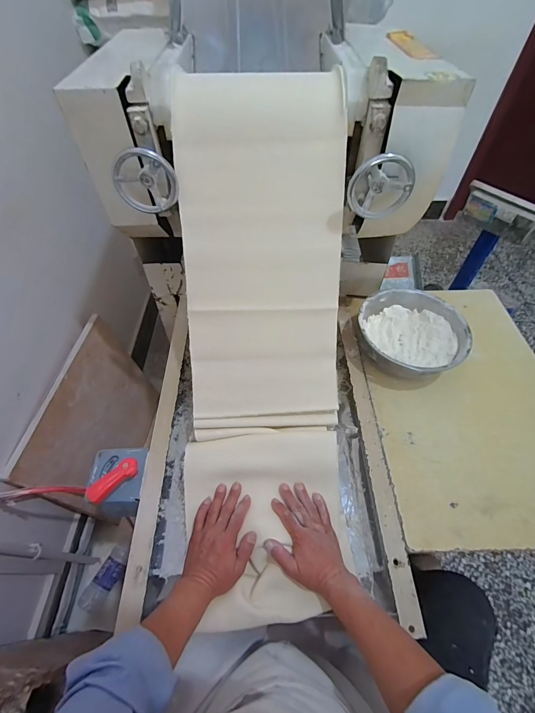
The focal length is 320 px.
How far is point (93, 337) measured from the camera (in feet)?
3.07

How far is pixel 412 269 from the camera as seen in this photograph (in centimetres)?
114.7

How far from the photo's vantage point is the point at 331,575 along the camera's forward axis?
0.47 meters

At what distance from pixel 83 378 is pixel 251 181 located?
0.68 m

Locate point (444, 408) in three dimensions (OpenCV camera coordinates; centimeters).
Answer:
(35.1, 10.3, 64.5)

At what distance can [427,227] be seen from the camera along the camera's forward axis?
2095 millimetres

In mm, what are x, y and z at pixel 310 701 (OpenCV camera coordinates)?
(52, 423, 397)

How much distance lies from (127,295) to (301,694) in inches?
46.65

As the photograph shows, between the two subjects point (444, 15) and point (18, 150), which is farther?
point (444, 15)

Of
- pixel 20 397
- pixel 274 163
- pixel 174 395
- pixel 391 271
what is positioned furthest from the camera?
pixel 391 271

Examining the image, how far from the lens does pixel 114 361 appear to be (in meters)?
1.03

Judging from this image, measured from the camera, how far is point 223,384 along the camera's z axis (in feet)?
2.01

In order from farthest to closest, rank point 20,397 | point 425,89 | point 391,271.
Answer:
1. point 391,271
2. point 20,397
3. point 425,89

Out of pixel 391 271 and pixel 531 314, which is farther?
pixel 531 314

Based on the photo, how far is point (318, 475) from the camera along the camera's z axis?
0.57 m

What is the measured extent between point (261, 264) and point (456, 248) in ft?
6.11

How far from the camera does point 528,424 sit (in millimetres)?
620

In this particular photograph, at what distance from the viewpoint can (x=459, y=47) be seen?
1.67m

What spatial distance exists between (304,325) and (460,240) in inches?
75.00

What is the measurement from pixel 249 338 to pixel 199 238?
195 mm

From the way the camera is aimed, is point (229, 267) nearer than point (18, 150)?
Yes

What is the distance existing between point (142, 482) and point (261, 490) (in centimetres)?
20.6

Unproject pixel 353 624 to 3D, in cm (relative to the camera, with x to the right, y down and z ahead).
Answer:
(10.9, 34.0, 41.1)
